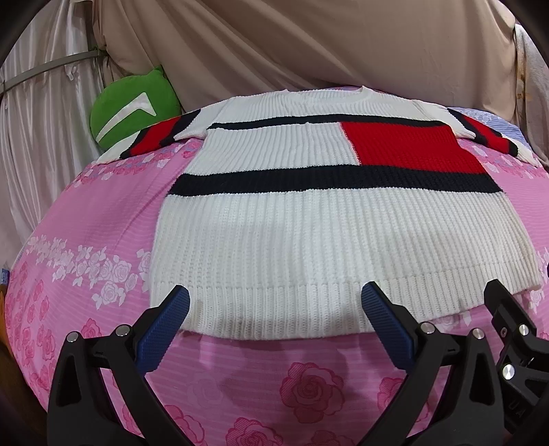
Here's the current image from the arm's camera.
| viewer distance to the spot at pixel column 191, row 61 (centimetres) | 46.9 |
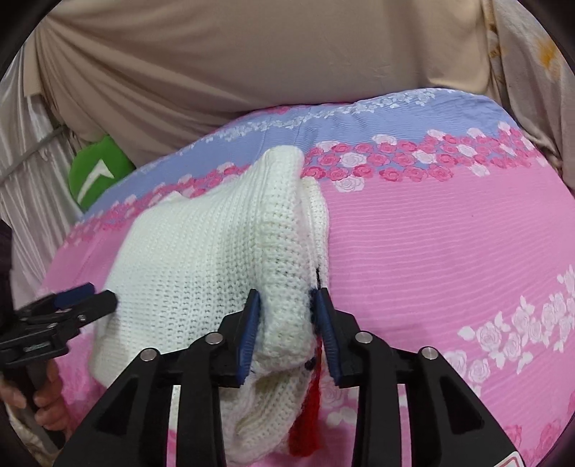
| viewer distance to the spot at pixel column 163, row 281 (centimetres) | 15.0 |
